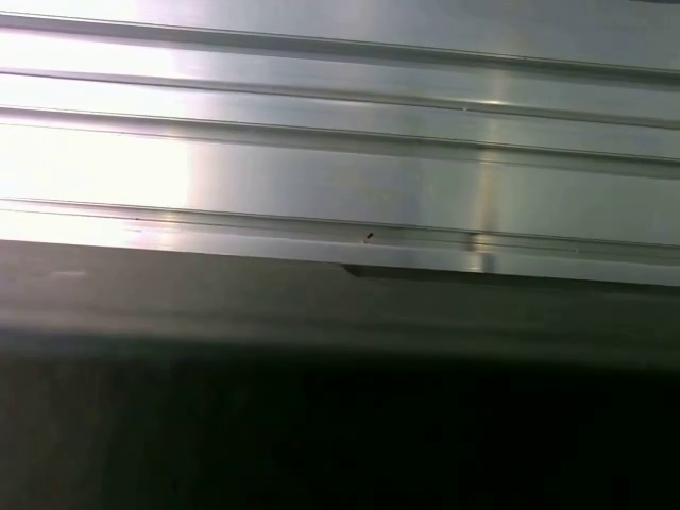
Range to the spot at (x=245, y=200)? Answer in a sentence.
From the viewpoint of this photo, the spot at (x=245, y=200) is 19.2 centimeters away.

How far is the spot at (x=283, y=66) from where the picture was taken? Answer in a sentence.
In this image, the depth of the spot at (x=283, y=66) is roughly 17.9 centimeters.

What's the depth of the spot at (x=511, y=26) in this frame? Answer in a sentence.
The z-distance from the camera to the spot at (x=511, y=26) is 17.6 centimeters.

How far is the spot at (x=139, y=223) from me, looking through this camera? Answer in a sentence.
The spot at (x=139, y=223) appears at a camera distance of 19.5 centimeters.

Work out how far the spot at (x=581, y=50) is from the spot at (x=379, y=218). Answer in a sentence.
As the crow flies, the spot at (x=581, y=50) to the spot at (x=379, y=218) is 11.1 centimeters.

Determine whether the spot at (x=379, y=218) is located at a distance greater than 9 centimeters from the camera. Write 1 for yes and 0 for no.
1

